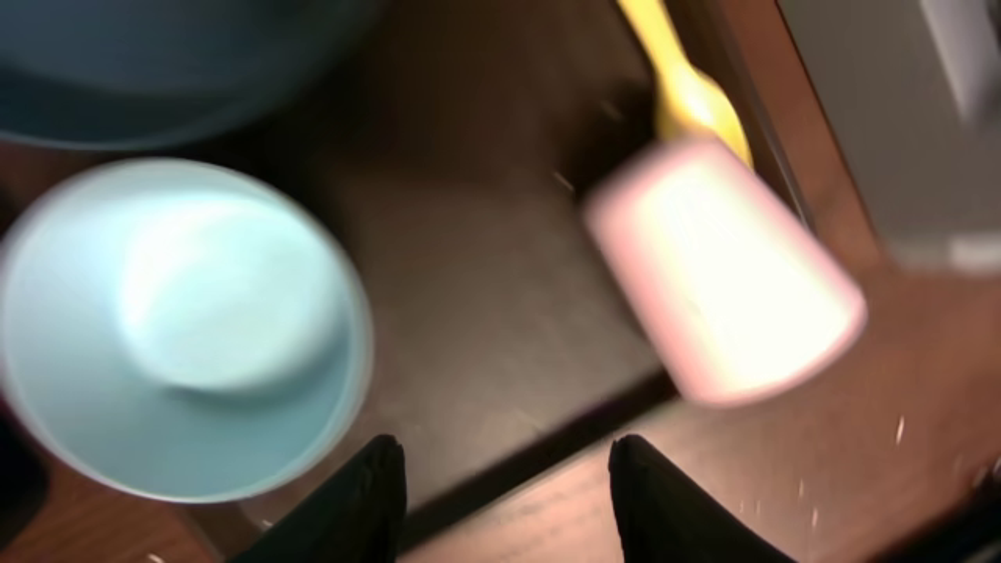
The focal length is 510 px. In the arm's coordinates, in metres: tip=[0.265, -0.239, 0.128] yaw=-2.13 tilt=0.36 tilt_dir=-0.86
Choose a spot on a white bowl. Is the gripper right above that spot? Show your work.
White bowl: at (179, 327)
Spot straight below the gripper: (469, 325)
Gap right in the image ≈ -0.119 m
Gap up in the image ≈ 0.001 m
Image right, in the arm's axes = (cos(yaw), sin(yaw)) = (cos(-2.13), sin(-2.13)) = (-0.531, -0.848)
Image up, in the arm's axes = (-sin(yaw), cos(yaw)) = (0.848, -0.531)
Move = gap right · image right + gap up · image up = -0.119 · (-0.531, -0.848) + 0.001 · (0.848, -0.531) = (0.064, 0.100) m
New position = tip + move = (0.265, -0.239) + (0.064, 0.100) = (0.329, -0.139) m
Distance to move = √(0.064² + 0.100²) = 0.119 m
Lined up (within 0.02 m)? 0.119 ≥ 0.02, so no
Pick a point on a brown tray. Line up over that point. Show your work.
Brown tray: at (516, 313)
Spot straight below the gripper: (469, 325)
Gap right in the image ≈ 0.021 m
Gap up in the image ≈ 0.005 m
Image right, in the arm's axes = (cos(yaw), sin(yaw)) = (cos(-2.13), sin(-2.13)) = (-0.531, -0.848)
Image up, in the arm's axes = (-sin(yaw), cos(yaw)) = (0.848, -0.531)
Move = gap right · image right + gap up · image up = 0.021 · (-0.531, -0.848) + 0.005 · (0.848, -0.531) = (-0.007, -0.020) m
New position = tip + move = (0.265, -0.239) + (-0.007, -0.020) = (0.258, -0.259) m
Distance to move = √((-0.007)² + (-0.020)²) = 0.021 m
Lined up already (within 0.02 m)? 0.021 ≥ 0.02, so no
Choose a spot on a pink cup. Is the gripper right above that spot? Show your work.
Pink cup: at (728, 274)
Spot straight below the gripper: (469, 325)
Gap right in the image ≈ 0.085 m
Gap up in the image ≈ 0.028 m
Image right, in the arm's axes = (cos(yaw), sin(yaw)) = (cos(-2.13), sin(-2.13)) = (-0.531, -0.848)
Image up, in the arm's axes = (-sin(yaw), cos(yaw)) = (0.848, -0.531)
Move = gap right · image right + gap up · image up = 0.085 · (-0.531, -0.848) + 0.028 · (0.848, -0.531) = (-0.021, -0.087) m
New position = tip + move = (0.265, -0.239) + (-0.021, -0.087) = (0.244, -0.326) m
Distance to move = √((-0.021)² + (-0.087)²) = 0.089 m
Lined up (within 0.02 m)? 0.089 ≥ 0.02, so no
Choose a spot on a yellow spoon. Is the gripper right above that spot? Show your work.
Yellow spoon: at (679, 78)
Spot straight below the gripper: (469, 325)
Gap right in the image ≈ 0.086 m
Gap up in the image ≈ 0.104 m
Image right, in the arm's axes = (cos(yaw), sin(yaw)) = (cos(-2.13), sin(-2.13)) = (-0.531, -0.848)
Image up, in the arm's axes = (-sin(yaw), cos(yaw)) = (0.848, -0.531)
Move = gap right · image right + gap up · image up = 0.086 · (-0.531, -0.848) + 0.104 · (0.848, -0.531) = (0.043, -0.128) m
New position = tip + move = (0.265, -0.239) + (0.043, -0.128) = (0.308, -0.367) m
Distance to move = √(0.043² + (-0.128)²) = 0.135 m
Lined up (within 0.02 m)? 0.135 ≥ 0.02, so no
